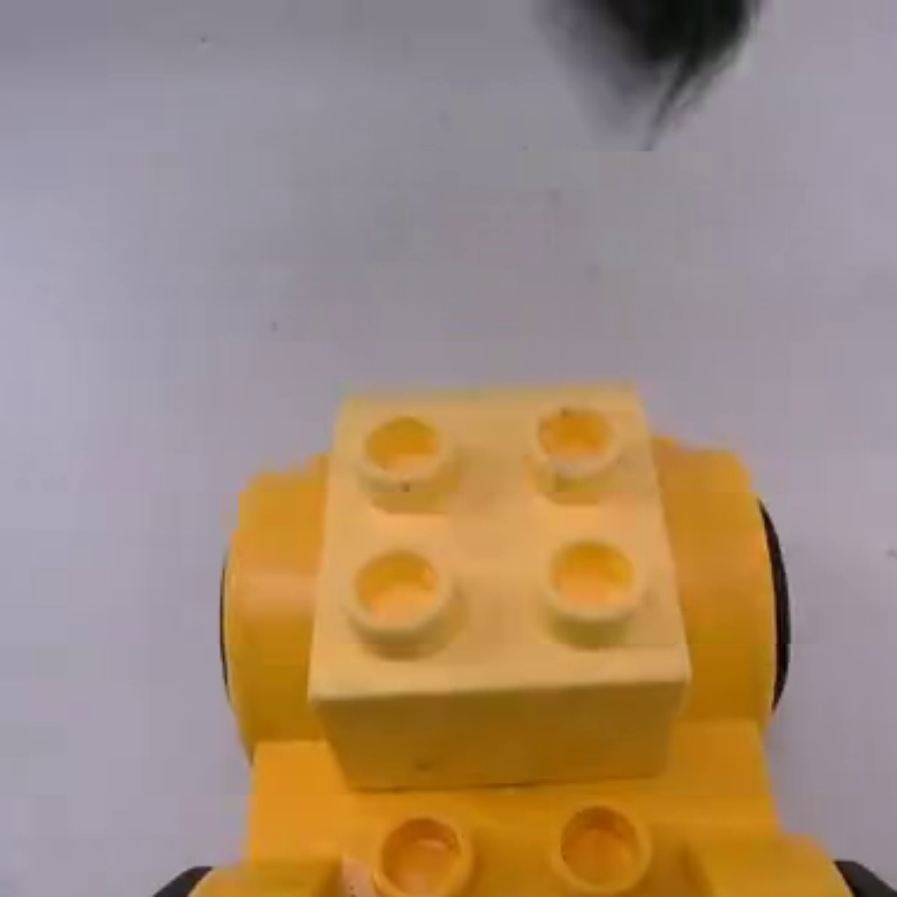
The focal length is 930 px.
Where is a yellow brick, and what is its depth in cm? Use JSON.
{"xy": [500, 637], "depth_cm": 7.9}
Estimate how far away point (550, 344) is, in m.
0.160
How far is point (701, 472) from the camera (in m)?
0.100
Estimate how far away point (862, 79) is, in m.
0.215
